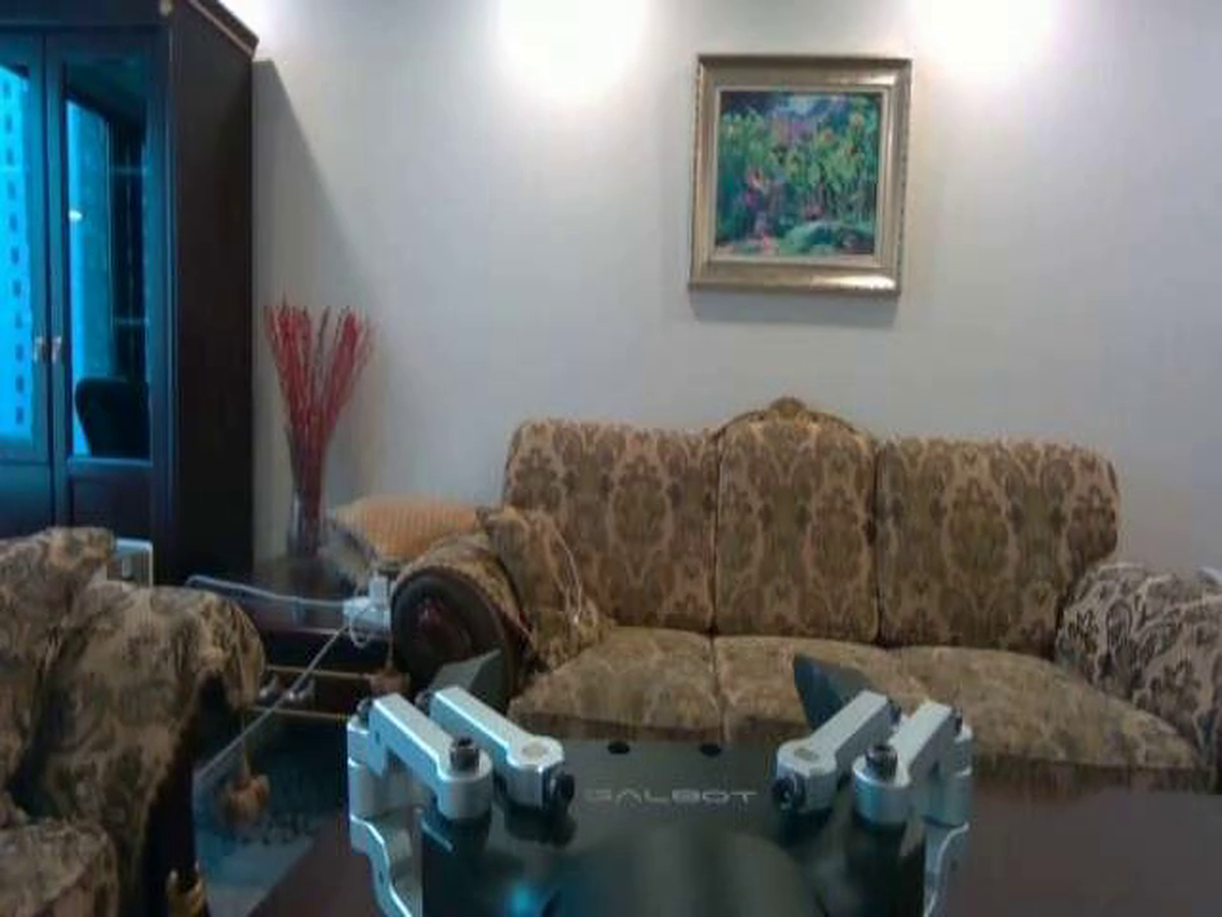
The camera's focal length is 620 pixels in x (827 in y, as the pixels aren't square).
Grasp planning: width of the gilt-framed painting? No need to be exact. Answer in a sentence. It measures about 78 centimeters.
